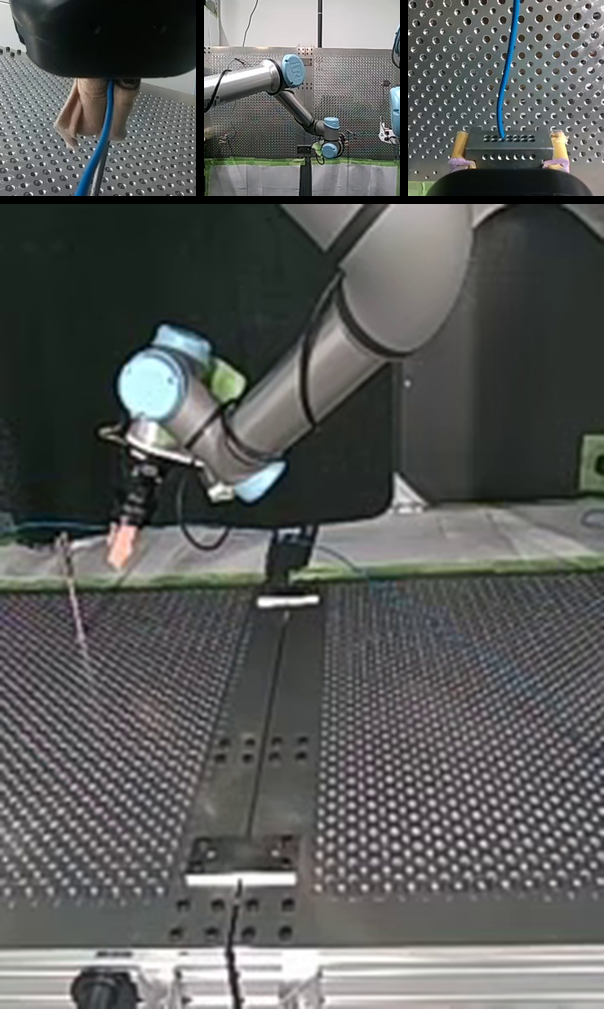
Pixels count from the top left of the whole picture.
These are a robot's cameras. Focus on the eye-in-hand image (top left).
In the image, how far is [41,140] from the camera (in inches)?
14.89

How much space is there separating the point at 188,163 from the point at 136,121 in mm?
108

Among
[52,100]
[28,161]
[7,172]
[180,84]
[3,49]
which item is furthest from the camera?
[180,84]

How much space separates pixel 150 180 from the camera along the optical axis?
34.3cm

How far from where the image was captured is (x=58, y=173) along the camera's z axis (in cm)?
32.5

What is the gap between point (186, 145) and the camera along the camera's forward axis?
0.428 m

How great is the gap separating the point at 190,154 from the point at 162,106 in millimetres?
142

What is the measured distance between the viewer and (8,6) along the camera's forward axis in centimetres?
113.7

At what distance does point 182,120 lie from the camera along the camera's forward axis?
50.2 centimetres

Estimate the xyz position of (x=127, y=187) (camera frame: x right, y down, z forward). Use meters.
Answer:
(0.032, 0.096, 0.325)

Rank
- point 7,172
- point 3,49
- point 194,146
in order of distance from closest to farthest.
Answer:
point 7,172, point 194,146, point 3,49

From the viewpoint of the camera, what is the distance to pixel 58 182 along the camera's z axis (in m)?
0.312

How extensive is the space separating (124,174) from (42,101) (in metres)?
0.200

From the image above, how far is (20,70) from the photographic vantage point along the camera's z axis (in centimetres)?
59.0

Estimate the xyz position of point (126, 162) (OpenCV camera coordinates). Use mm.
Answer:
(35, 78, 365)

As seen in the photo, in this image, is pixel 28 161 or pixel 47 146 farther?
pixel 47 146

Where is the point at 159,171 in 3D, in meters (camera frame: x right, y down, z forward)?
(0.073, 0.087, 0.360)

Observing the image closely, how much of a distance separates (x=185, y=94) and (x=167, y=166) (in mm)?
273

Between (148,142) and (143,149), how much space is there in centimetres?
1.6

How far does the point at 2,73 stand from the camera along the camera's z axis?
56.3 cm

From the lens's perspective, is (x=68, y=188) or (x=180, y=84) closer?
(x=68, y=188)

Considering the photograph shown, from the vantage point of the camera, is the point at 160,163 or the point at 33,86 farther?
the point at 33,86

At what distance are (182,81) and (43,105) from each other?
429mm
